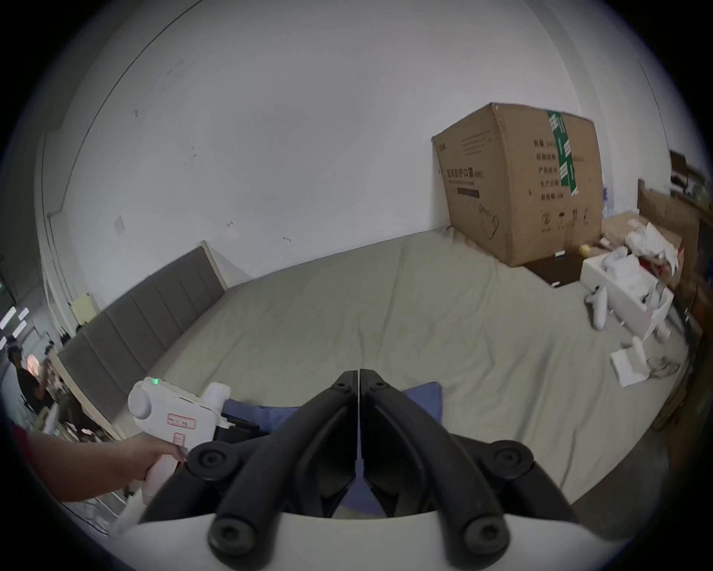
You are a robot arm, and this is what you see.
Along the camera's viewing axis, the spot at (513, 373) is 27.7 cm out.
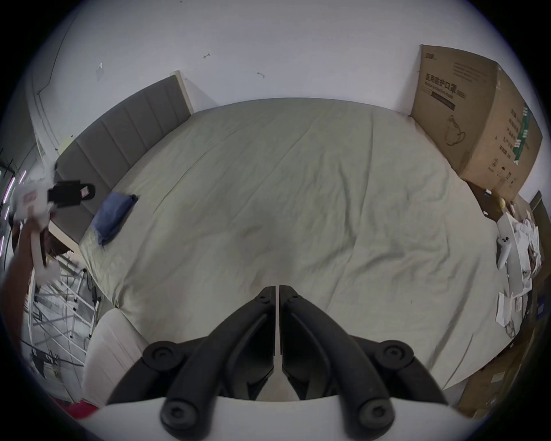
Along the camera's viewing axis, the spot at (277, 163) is 39.6 cm out.
